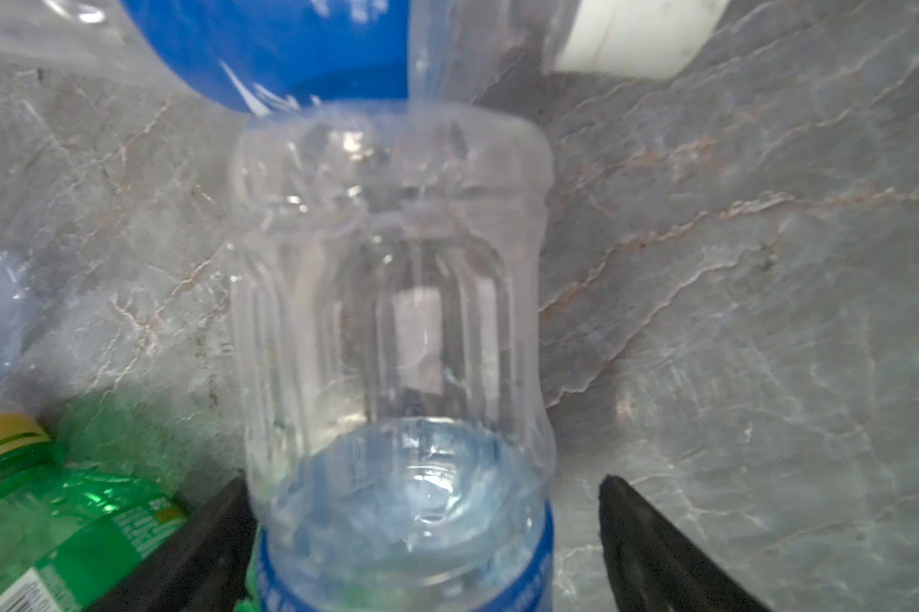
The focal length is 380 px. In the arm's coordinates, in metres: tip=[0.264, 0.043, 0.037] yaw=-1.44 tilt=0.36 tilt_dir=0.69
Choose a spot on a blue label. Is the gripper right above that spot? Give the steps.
Blue label: pixel (278, 30)
Spot straight below the gripper: (438, 436)
Error right in the picture ≈ -0.014 m
Error up in the picture ≈ 0.090 m
Picture right, in the arm's axes = (cos(yaw), sin(yaw)) = (cos(-1.44), sin(-1.44)) = (0.130, -0.991)
Picture up, in the arm's axes = (-sin(yaw), cos(yaw)) = (0.991, 0.130)
Move = error right × picture right + error up × picture up = -0.014 × (0.130, -0.991) + 0.090 × (0.991, 0.130) = (0.087, 0.026) m
Target = tip + move = (0.264, 0.043) + (0.087, 0.026) = (0.351, 0.069) m
Distance to move = √(0.087² + 0.026²) = 0.091 m
Lined up (within 0.02 m)? 0.091 ≥ 0.02, so no
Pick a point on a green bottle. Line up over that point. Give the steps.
Green bottle: pixel (55, 528)
Spot straight below the gripper: (438, 436)
Error right in the picture ≈ -0.108 m
Error up in the picture ≈ -0.019 m
Picture right, in the arm's axes = (cos(yaw), sin(yaw)) = (cos(-1.44), sin(-1.44)) = (0.130, -0.991)
Picture up, in the arm's axes = (-sin(yaw), cos(yaw)) = (0.991, 0.130)
Move = error right × picture right + error up × picture up = -0.108 × (0.130, -0.991) + (-0.019) × (0.991, 0.130) = (-0.033, 0.105) m
Target = tip + move = (0.264, 0.043) + (-0.033, 0.105) = (0.231, 0.148) m
Distance to move = √((-0.033)² + 0.105²) = 0.110 m
Already lined up (within 0.02 m)? 0.110 ≥ 0.02, so no
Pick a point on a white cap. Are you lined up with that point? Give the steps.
White cap: pixel (655, 0)
Spot straight below the gripper: (438, 436)
Error right in the picture ≈ 0.039 m
Error up in the picture ≈ 0.094 m
Picture right, in the arm's axes = (cos(yaw), sin(yaw)) = (cos(-1.44), sin(-1.44)) = (0.130, -0.991)
Picture up, in the arm's axes = (-sin(yaw), cos(yaw)) = (0.991, 0.130)
Move = error right × picture right + error up × picture up = 0.039 × (0.130, -0.991) + 0.094 × (0.991, 0.130) = (0.098, -0.026) m
Target = tip + move = (0.264, 0.043) + (0.098, -0.026) = (0.362, 0.017) m
Distance to move = √(0.098² + (-0.026)²) = 0.101 m
Lined up (within 0.02 m)? 0.101 ≥ 0.02, so no
